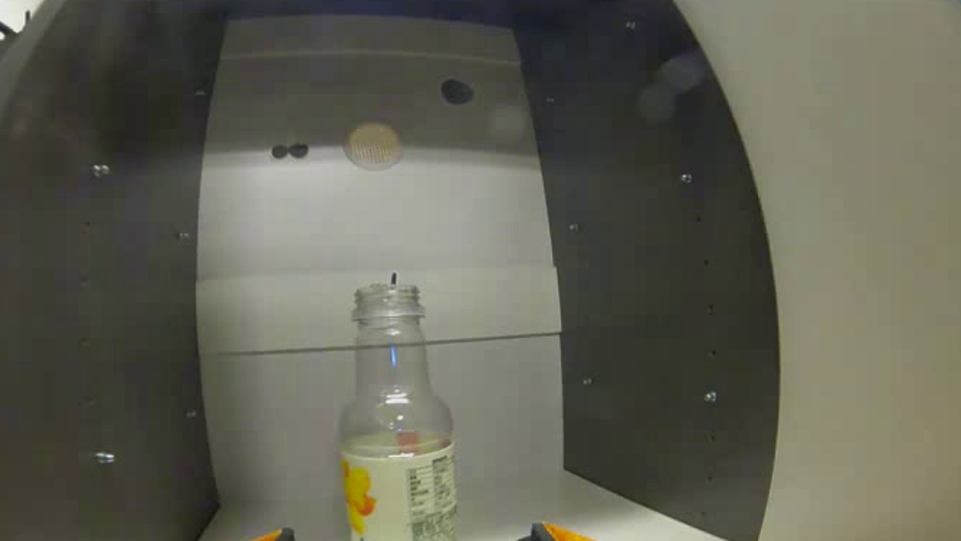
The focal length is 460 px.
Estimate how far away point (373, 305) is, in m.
0.232
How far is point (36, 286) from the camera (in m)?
0.145
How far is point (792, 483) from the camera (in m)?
0.174
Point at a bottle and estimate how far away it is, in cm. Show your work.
Pixel: (397, 418)
Opposite edges: (340, 446), (453, 440)
Apparent size = √((453 − 340)² + (446 − 440)²) = 113 px
Real size ≈ 5.7 cm
Distance from the camera = focal length × real size ÷ apparent size = 460 × 5.7 ÷ 113 = 23.2 cm
